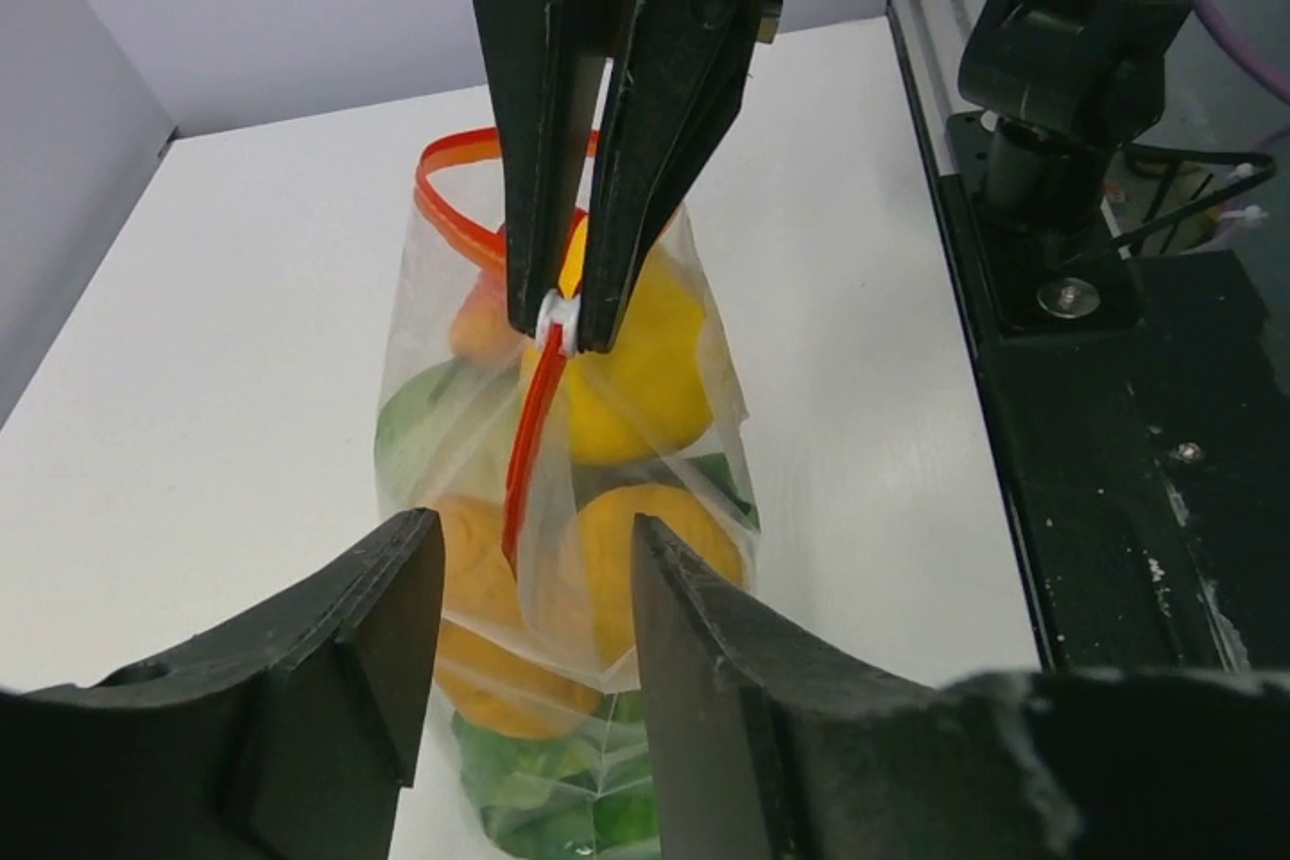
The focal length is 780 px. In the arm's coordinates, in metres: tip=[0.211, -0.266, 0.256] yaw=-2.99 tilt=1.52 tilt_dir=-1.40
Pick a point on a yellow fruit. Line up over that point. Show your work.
Yellow fruit: at (633, 386)
Spot straight below the gripper: (687, 794)
Error right in the image: about 0.016 m (measured in the arm's xy plane; from this camera angle, the point appears left of the landing spot)
Error up in the image: about 0.064 m
Image right, in the arm's axes = (cos(yaw), sin(yaw)) = (cos(-2.99), sin(-2.99)) = (-0.989, -0.151)
Image up, in the arm's axes = (-sin(yaw), cos(yaw)) = (0.151, -0.989)
Move = error right * image right + error up * image up = 0.016 * (-0.989, -0.151) + 0.064 * (0.151, -0.989) = (-0.006, -0.066) m
Target = tip + move = (0.211, -0.266) + (-0.006, -0.066) = (0.205, -0.332) m
Length of the move = sqrt((-0.006)^2 + (-0.066)^2) = 0.066 m
Lined up already (within 0.02 m)? 0.066 >= 0.02, so no
